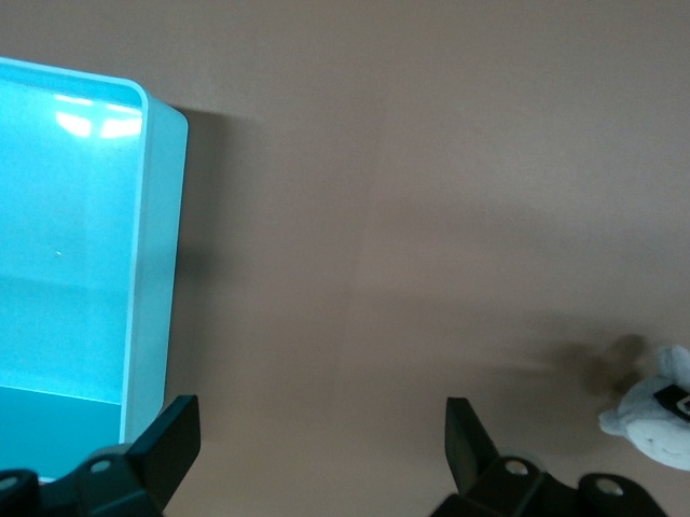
how much do i slide the jaws over and up or down so they're lined up on the plush
(Unit: centimetres) A rough figure will do. Spell it out.
Answer: right: twenty-seven centimetres, down: ten centimetres
how much do i slide the jaws over and up or down so they're lined up on the blue container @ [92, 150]
(Unit: centimetres) A rough figure will do. Spell it out.
Answer: left: twenty-two centimetres, up: fifteen centimetres
Along the tool's pointing axis, how far past the tip is the plush, in centimetres? A rough figure will do. Spell it out.
Answer: seventeen centimetres
Would a 11 centimetres advance of the TCP along its approach vector fall short of the blue container?
Answer: yes
